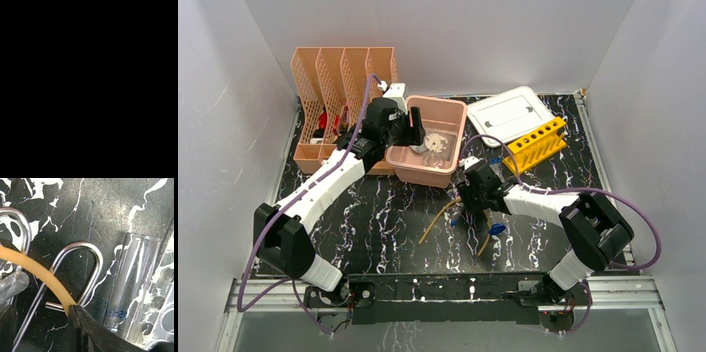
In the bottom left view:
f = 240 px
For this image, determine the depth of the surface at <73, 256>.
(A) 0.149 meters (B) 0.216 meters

A

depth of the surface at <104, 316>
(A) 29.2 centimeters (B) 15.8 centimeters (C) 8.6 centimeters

B

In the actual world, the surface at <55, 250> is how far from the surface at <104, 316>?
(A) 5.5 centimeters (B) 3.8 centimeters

A

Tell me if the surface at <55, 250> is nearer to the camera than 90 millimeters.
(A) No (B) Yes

A

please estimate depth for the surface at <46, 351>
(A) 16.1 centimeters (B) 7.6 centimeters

A

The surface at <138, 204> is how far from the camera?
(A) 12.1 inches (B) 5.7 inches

B

